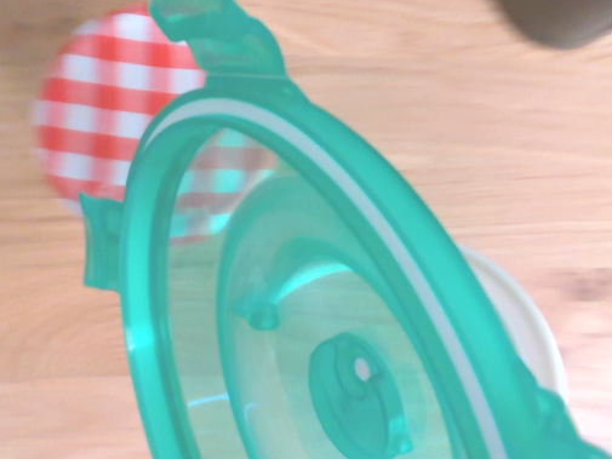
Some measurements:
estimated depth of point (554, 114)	35.5 centimetres
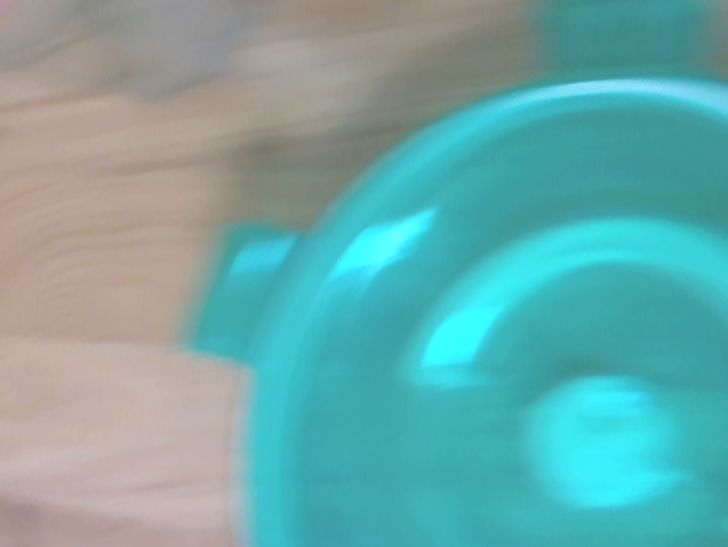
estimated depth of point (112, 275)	30.9 centimetres
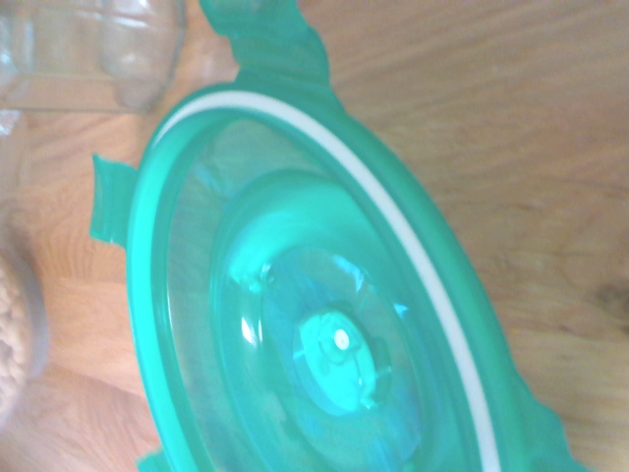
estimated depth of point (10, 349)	30.5 centimetres
